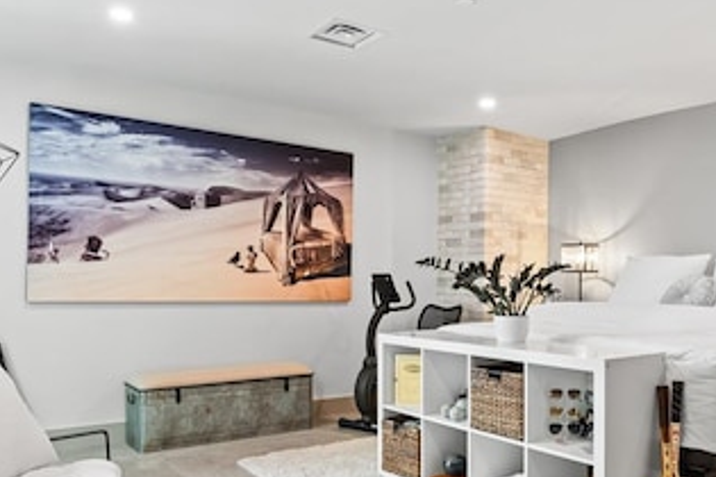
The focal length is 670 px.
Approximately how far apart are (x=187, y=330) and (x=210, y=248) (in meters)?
0.63

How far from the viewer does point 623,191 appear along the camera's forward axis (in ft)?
18.2

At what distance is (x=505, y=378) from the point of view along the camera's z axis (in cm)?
294

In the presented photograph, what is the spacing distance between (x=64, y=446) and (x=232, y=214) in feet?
6.51

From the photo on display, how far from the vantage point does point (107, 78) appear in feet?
16.0

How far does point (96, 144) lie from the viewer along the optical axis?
4.82 metres

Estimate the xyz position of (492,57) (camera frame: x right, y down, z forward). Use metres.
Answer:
(0.85, -1.10, 4.20)

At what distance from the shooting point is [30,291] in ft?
14.9

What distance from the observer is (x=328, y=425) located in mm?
5189

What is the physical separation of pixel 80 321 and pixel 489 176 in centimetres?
344

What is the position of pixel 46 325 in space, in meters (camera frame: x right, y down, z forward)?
(-2.02, 0.59, 4.59)

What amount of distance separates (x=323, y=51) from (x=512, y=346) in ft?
7.18

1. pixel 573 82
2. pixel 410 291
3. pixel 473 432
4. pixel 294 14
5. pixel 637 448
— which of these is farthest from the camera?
pixel 410 291

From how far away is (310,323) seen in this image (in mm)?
5653

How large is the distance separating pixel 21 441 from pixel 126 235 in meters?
2.44

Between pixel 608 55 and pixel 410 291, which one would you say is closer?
pixel 608 55

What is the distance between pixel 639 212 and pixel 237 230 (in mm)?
3240

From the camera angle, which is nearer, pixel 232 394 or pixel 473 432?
pixel 473 432

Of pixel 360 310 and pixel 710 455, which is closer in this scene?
pixel 710 455

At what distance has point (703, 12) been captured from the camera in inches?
133

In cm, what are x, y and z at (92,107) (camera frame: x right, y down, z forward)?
(-177, -86, 482)

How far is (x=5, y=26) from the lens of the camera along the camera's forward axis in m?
3.97

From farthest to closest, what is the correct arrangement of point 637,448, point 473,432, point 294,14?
1. point 294,14
2. point 473,432
3. point 637,448
